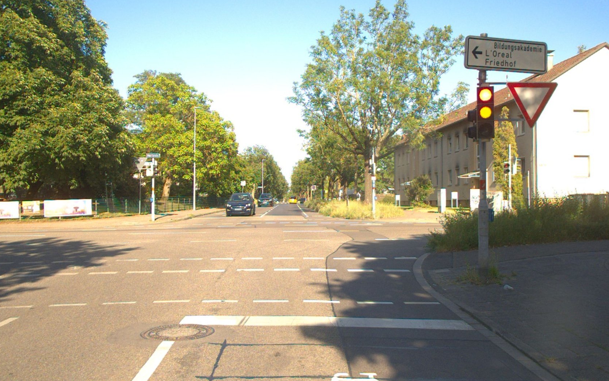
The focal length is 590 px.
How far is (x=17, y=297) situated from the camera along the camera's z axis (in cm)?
892

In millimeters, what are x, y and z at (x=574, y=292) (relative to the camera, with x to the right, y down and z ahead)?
(3827, 1372, 8293)

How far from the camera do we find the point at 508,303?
7.83 metres

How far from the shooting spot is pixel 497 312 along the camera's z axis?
7306 mm

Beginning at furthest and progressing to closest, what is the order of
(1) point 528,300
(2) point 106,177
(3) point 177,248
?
1. (2) point 106,177
2. (3) point 177,248
3. (1) point 528,300

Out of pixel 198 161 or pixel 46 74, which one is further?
pixel 198 161

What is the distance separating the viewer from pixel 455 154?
51.4 m

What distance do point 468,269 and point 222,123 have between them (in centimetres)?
4341

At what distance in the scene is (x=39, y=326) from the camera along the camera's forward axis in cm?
687

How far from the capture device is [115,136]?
3172cm

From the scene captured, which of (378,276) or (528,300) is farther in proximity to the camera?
(378,276)

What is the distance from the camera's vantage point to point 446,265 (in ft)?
38.2

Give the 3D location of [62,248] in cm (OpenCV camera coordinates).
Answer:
(-682, 156, 1657)

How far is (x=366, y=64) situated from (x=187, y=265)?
24153mm

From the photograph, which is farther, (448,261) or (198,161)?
(198,161)

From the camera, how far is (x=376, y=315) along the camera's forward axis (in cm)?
731

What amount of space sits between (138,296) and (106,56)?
98.5 feet

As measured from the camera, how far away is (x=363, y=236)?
1974 centimetres

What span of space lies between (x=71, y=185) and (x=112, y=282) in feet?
76.1

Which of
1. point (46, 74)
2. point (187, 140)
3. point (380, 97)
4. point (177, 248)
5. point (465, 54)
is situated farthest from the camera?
point (187, 140)

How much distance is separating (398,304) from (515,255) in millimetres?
4917

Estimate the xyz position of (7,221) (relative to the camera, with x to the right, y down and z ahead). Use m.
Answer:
(-15.23, 1.49, 30.16)

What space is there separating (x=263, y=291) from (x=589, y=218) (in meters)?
9.33
